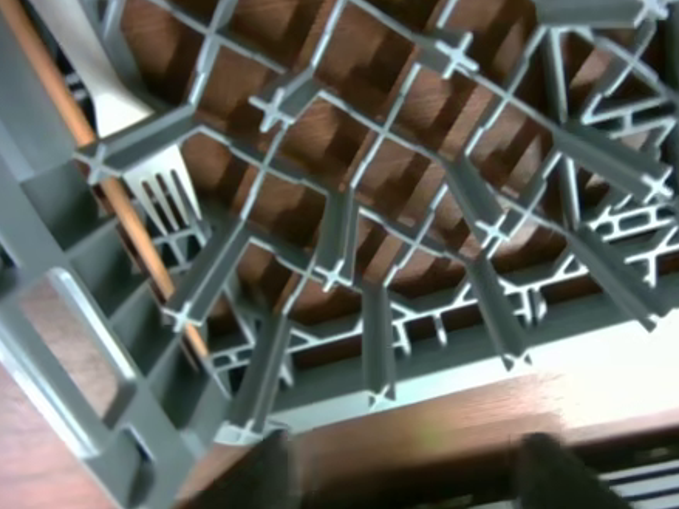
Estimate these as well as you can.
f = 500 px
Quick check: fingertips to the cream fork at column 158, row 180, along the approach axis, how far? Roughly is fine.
14 cm.
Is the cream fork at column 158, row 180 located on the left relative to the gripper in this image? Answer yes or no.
Yes.
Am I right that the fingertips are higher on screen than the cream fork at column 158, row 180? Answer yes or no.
No.
